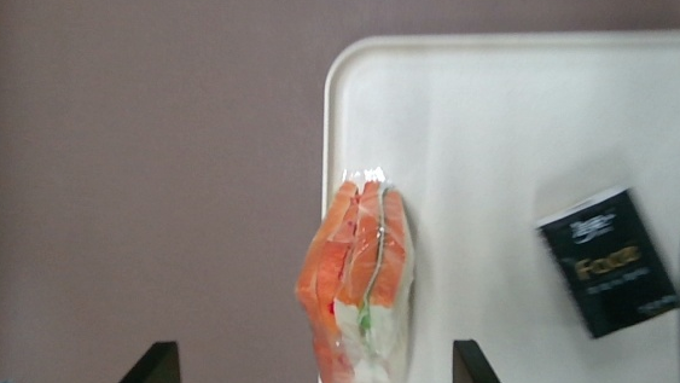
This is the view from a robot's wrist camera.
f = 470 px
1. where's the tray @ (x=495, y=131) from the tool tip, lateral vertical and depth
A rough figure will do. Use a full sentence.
Go 100 mm to the right, 69 mm up and 145 mm forward.
